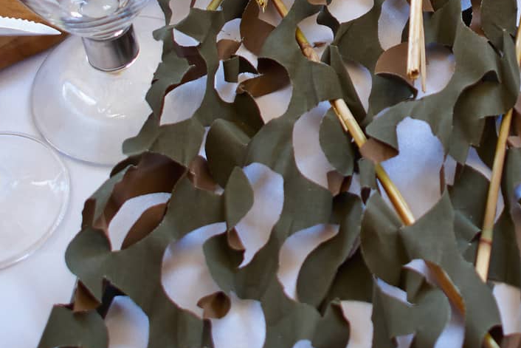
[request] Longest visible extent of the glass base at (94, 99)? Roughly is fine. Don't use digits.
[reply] Seven centimetres
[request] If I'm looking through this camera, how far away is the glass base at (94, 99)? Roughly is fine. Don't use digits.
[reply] Sixty-six centimetres
